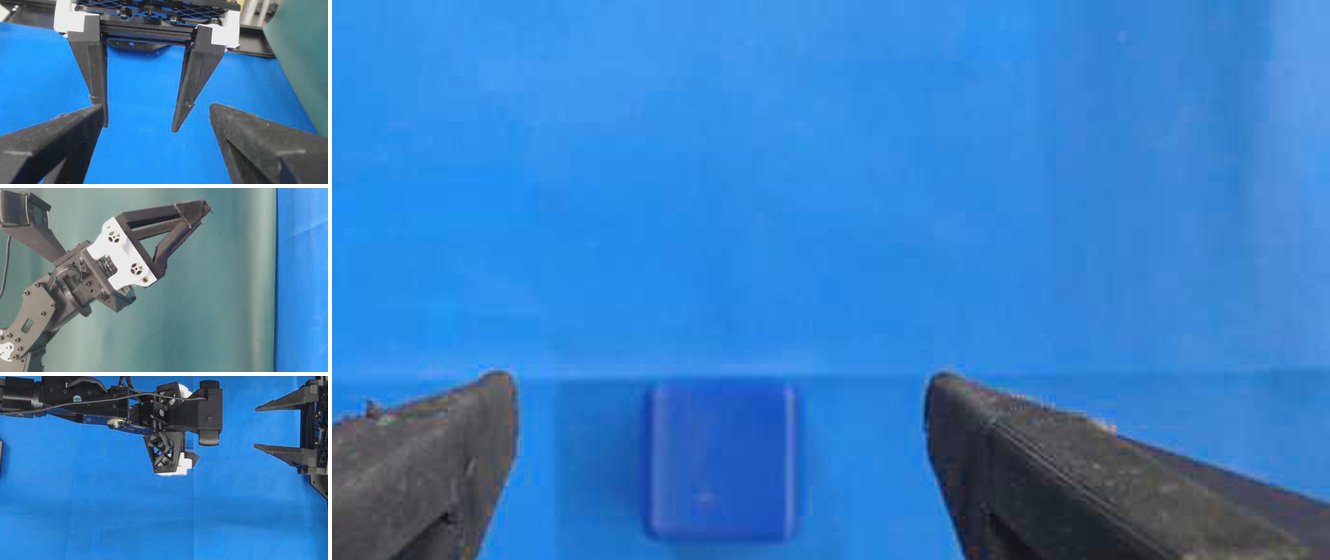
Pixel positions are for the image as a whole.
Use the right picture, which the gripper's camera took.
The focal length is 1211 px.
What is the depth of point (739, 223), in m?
0.356
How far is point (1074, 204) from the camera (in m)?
0.351
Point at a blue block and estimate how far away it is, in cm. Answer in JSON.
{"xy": [718, 460], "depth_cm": 30.9}
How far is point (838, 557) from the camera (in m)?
0.348
